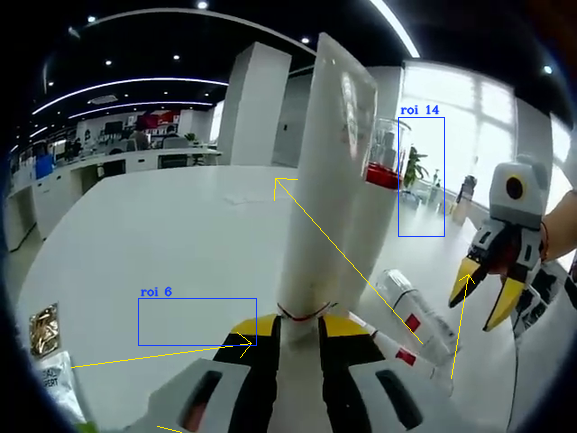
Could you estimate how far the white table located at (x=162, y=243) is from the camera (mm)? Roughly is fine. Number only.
207
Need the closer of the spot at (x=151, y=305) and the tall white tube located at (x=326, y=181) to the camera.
tall white tube located at (x=326, y=181)
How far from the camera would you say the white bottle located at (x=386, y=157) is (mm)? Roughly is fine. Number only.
118
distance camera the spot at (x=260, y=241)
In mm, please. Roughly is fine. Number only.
266
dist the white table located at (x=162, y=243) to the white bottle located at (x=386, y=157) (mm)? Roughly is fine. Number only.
268
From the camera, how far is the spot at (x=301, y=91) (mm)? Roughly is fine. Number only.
2735
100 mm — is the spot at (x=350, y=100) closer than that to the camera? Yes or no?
Yes.
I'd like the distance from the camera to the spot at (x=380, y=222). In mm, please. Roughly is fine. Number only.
129
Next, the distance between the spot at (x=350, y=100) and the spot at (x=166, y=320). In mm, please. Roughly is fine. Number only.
190
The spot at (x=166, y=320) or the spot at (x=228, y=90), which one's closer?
spot at (x=166, y=320)
